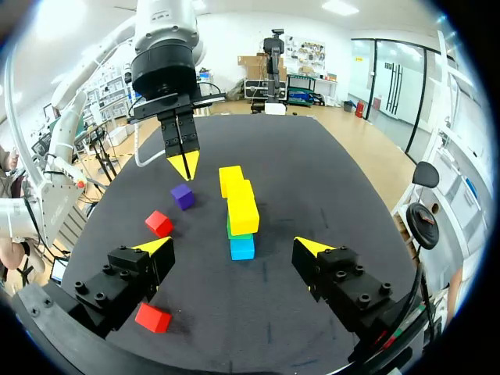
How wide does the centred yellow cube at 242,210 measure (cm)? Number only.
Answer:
3.0
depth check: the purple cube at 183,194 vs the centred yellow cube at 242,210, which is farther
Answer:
purple cube
